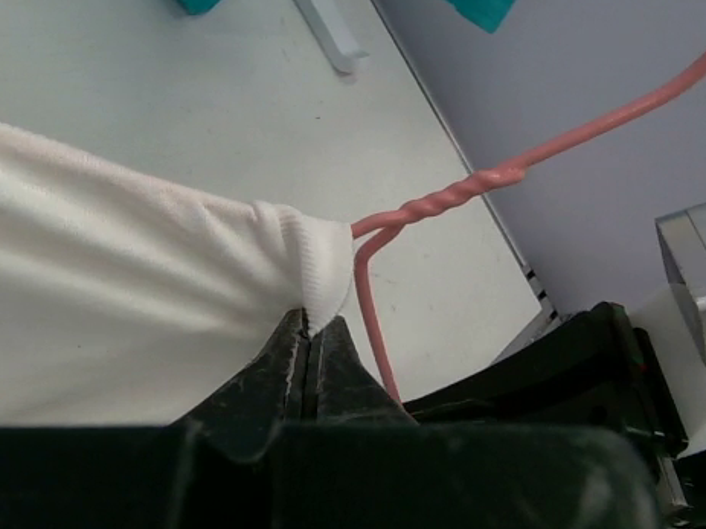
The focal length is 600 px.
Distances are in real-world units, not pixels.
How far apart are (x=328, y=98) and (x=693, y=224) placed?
45.5 cm

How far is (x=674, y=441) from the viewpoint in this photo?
20.5 cm

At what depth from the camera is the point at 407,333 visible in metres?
0.56

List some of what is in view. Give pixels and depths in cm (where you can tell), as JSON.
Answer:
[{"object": "black housing", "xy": [549, 360], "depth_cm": 23.0}, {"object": "t-shirt", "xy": [61, 284]}, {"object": "hanger", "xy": [595, 131]}]

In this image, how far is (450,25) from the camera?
2.410 feet

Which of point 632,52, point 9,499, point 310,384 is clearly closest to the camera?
point 9,499

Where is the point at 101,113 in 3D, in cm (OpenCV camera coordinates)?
(-18.2, -10.9, 42.5)

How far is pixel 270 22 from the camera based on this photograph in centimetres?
58.0

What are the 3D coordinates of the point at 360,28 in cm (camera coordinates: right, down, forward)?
(0.9, -26.9, 67.8)

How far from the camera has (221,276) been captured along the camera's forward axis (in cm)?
16.3

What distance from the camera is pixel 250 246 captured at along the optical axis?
15.8 cm

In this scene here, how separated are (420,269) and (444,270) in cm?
3.8

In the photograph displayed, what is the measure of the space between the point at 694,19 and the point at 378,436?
70.3 cm

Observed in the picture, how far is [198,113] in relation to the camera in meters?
0.48

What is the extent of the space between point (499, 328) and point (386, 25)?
15.32 inches

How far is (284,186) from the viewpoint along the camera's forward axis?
0.52 meters

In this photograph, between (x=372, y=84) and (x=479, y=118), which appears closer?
(x=372, y=84)

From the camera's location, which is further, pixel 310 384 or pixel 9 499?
pixel 310 384
